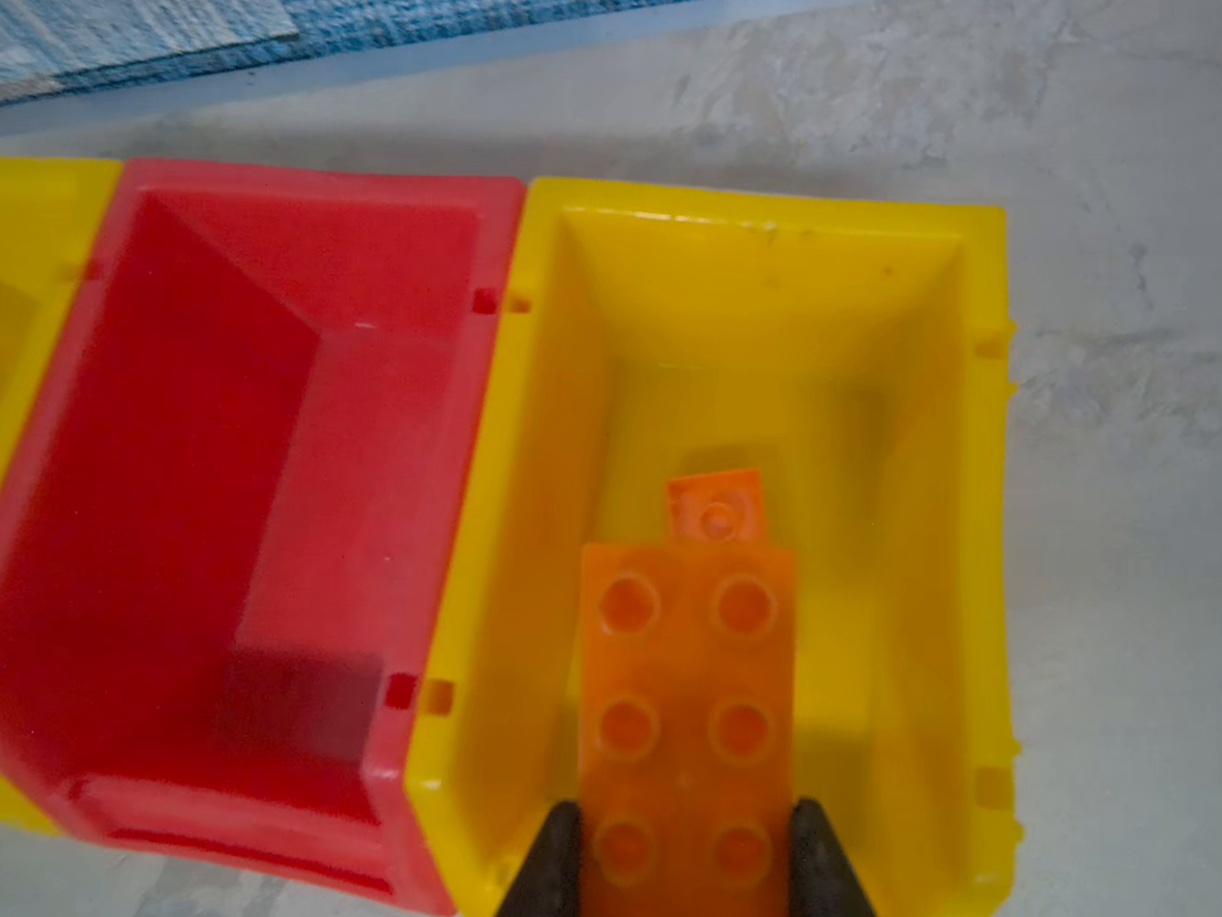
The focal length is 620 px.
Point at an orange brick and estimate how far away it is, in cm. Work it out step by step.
Pixel: (686, 723)
Endpoints: (579, 774), (790, 777)
Apparent size = √((790 - 579)² + (777 - 774)²) = 211 px
Physical size ≈ 3.0 cm
Distance from the camera = focal length × physical size / apparent size = 620 × 3.0 / 211 = 8.8 cm
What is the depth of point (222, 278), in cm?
19.7
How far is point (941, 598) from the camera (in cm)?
13.9
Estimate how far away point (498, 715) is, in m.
0.146
